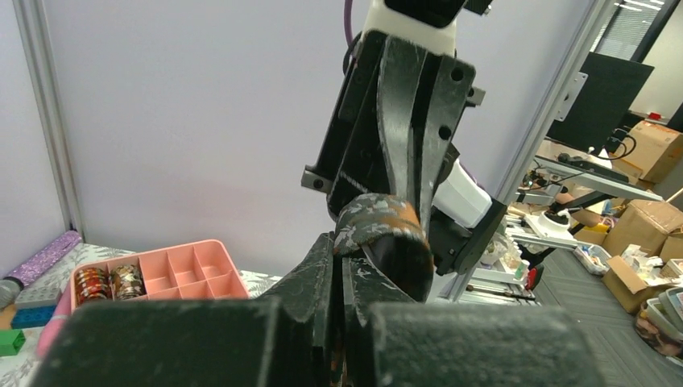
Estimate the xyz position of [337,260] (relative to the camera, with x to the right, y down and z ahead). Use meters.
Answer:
(-0.002, 0.020, 0.112)

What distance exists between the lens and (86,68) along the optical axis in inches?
27.68

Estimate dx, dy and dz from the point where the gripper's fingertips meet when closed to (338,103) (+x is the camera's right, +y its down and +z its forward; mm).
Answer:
(0, -72, 49)

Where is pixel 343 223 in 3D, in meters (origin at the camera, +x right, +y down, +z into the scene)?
(0.000, 0.010, 0.136)

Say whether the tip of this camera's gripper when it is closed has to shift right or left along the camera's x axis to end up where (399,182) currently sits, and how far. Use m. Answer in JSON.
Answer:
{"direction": "right", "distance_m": 0.027}

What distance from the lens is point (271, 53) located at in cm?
69.3

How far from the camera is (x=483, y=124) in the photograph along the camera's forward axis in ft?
2.523

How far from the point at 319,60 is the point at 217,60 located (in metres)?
0.208

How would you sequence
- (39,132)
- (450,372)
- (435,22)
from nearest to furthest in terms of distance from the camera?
1. (450,372)
2. (435,22)
3. (39,132)

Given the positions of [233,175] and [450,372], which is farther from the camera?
[233,175]

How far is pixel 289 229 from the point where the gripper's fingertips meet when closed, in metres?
0.763

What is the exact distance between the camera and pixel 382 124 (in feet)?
0.545

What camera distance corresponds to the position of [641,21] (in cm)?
425.1

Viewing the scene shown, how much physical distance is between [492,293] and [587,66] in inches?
25.93

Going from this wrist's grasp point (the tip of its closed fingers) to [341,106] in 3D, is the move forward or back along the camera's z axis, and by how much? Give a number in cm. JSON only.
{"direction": "forward", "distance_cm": 4.5}

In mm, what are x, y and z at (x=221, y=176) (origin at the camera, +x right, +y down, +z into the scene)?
(-289, -50, 824)

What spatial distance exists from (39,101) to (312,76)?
0.573 metres

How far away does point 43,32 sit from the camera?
665 mm

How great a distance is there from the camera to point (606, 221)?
2902 mm

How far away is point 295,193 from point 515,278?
0.740 m

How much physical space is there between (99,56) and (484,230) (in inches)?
31.33

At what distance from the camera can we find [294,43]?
2.243 feet

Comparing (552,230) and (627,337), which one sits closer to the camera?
(552,230)

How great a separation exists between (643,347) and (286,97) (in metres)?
2.622

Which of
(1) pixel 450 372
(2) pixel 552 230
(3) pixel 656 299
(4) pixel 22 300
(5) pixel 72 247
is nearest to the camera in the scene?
(1) pixel 450 372

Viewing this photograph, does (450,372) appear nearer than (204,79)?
Yes

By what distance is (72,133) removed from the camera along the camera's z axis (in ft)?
2.521
